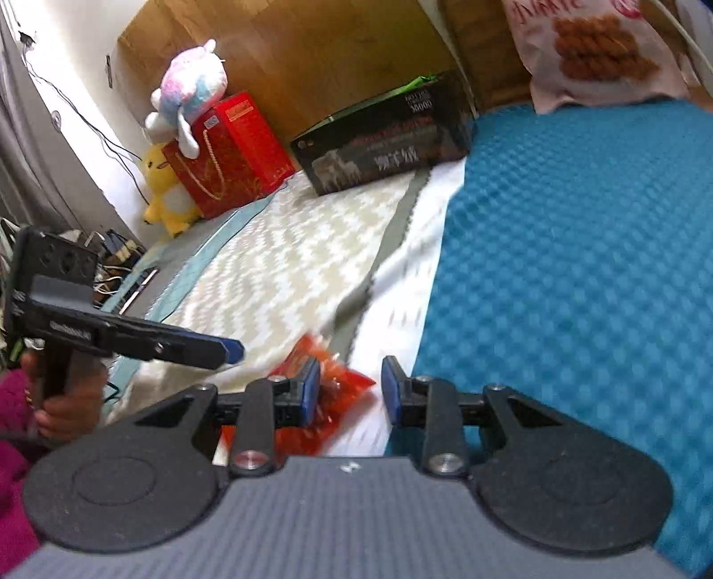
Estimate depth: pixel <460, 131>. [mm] Looks like 285 millimetres.
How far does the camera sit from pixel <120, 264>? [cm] Maybe 76.2 centimetres.
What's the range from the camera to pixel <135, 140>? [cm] Close to 72.8 centimetres.
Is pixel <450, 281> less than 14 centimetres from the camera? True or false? False.
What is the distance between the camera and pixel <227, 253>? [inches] 16.1 inches or so.
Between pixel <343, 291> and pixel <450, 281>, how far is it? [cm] It comes to 7.6 centimetres.
